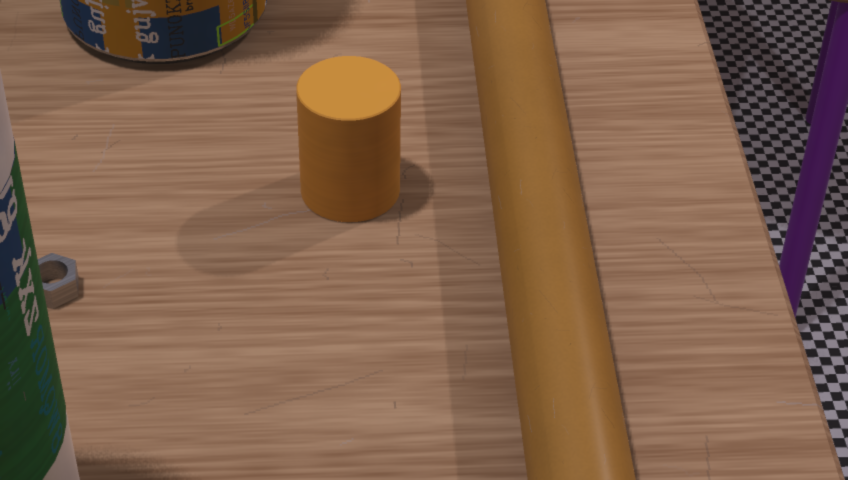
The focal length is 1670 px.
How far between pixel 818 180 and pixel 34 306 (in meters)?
1.34

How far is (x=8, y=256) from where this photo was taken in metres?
0.31

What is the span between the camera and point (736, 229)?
0.47 m

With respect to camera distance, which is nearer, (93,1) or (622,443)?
(622,443)

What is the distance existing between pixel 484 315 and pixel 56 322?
11.3 centimetres

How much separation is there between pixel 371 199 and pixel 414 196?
18 millimetres

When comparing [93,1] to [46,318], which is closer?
[46,318]

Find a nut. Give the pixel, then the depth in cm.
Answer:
(59,271), 44.8 cm

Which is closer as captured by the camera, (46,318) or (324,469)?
(46,318)

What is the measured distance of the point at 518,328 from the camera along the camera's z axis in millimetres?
413

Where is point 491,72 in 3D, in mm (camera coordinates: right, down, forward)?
(20, -49, 485)

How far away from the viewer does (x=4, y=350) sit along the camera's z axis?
319 mm

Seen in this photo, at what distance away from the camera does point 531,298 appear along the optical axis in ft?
1.36

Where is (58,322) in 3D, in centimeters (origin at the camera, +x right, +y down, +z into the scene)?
(-9.6, 2.2, 43.8)

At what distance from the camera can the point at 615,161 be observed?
49.0 centimetres

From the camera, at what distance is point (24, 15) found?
1.765 feet

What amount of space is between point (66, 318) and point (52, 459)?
9.3cm

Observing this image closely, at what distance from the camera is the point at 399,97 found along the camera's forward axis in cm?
45.1
